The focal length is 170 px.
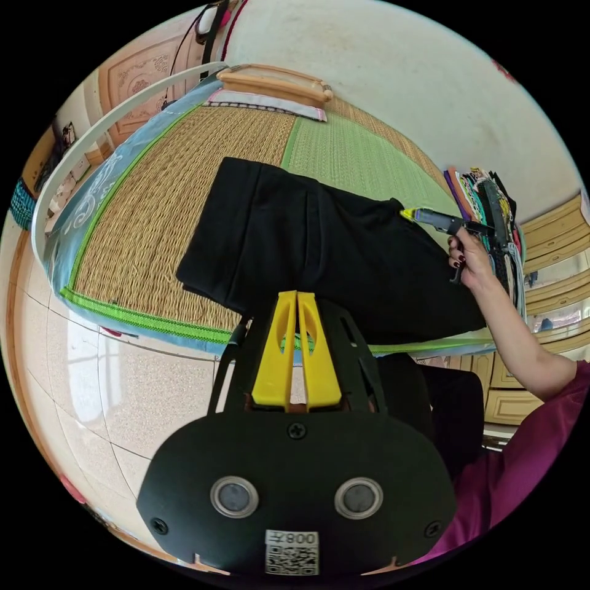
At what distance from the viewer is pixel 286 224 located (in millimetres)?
232

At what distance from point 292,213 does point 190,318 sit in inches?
8.12

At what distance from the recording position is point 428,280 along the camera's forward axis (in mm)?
360

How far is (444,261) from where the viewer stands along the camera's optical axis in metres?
0.429

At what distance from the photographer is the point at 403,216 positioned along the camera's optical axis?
0.359 metres

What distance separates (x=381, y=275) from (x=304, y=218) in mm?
167

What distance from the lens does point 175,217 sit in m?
0.206

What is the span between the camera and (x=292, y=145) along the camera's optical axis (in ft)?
1.031

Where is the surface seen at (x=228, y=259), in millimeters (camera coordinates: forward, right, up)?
(194, -83, 51)

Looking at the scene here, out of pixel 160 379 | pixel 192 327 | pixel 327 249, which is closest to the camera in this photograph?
pixel 192 327

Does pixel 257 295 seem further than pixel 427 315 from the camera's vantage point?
No

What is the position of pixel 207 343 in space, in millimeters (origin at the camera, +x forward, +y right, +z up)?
(208, -120, -56)

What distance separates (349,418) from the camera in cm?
5.0

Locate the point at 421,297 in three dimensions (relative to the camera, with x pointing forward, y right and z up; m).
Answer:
(0.330, 0.281, 0.009)

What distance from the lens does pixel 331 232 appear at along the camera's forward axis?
0.837 ft

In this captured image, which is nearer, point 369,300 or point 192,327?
point 192,327

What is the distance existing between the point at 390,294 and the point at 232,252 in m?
0.270

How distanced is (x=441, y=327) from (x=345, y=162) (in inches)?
19.51

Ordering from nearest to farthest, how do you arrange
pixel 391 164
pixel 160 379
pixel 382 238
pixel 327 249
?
pixel 327 249 → pixel 382 238 → pixel 391 164 → pixel 160 379

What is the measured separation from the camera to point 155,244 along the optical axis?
191mm

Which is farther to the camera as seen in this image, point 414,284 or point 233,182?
point 414,284

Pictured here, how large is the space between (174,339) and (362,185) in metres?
0.515

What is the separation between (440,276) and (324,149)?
1.587 ft
